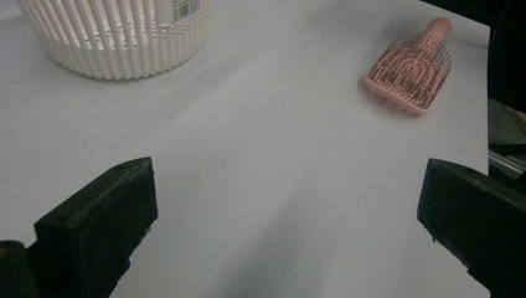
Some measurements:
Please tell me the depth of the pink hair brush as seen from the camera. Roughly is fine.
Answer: Roughly 30 cm.
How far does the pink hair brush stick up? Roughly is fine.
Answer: Roughly 2 cm.
